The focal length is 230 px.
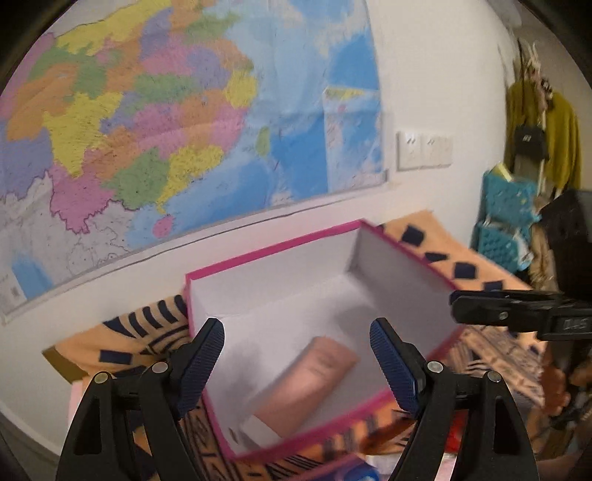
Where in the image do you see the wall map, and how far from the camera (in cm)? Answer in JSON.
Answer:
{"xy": [155, 122], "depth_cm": 21.4}

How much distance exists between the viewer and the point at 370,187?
416 mm

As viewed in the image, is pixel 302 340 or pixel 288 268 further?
pixel 288 268

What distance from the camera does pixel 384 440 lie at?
0.181 meters

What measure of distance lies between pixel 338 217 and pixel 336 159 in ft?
0.363

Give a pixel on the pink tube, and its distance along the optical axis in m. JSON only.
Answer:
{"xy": [309, 385], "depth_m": 0.234}

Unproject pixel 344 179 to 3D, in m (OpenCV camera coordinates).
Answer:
(0.085, -0.145, 0.384)

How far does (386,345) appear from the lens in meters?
0.087

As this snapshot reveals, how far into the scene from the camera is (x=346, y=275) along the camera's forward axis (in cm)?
41.4

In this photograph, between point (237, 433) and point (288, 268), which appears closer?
point (237, 433)

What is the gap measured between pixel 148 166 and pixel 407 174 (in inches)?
19.48

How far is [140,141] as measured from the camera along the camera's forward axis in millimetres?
215

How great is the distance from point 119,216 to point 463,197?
0.906 metres

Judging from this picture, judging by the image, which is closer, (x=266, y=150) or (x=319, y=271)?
(x=266, y=150)

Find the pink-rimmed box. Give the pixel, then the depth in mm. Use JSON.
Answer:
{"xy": [274, 254], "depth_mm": 330}

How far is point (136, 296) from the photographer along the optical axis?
306mm

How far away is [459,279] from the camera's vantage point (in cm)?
38.0

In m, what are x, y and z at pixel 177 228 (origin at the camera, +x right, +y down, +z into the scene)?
(-0.174, -0.046, 0.297)

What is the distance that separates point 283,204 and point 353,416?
30.6 centimetres

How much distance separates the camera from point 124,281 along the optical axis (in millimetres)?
286
